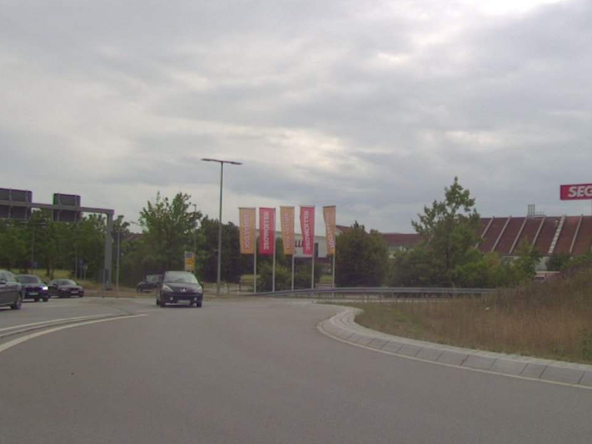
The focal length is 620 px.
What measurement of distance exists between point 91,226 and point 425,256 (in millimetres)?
45197

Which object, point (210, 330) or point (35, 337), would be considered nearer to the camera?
point (35, 337)

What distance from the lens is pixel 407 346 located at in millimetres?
10453

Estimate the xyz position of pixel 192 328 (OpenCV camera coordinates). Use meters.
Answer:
(-2.64, 2.69, 16.06)

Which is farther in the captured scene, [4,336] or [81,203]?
[81,203]

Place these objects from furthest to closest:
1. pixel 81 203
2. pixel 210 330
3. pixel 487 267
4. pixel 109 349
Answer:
pixel 81 203, pixel 487 267, pixel 210 330, pixel 109 349

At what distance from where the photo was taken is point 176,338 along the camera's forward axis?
13345 mm

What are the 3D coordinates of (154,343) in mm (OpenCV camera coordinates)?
(-2817, 2364, 12489)

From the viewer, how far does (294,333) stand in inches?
576

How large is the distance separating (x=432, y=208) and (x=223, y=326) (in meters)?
34.8

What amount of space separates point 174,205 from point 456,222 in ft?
102

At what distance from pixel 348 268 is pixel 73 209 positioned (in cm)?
3848

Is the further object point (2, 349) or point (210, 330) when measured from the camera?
point (210, 330)

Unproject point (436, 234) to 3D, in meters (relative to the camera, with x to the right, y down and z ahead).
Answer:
(11.30, 0.96, 49.16)

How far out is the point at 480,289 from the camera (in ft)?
160

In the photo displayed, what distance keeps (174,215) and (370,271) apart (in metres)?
25.5

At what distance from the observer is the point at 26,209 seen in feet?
151

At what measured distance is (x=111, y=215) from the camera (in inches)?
1964

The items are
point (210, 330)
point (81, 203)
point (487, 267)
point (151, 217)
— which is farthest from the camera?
point (151, 217)

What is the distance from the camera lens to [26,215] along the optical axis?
4655 centimetres

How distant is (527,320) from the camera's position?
53.6ft

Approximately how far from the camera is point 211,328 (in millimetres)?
16144

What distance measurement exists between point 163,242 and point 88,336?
54.7 meters
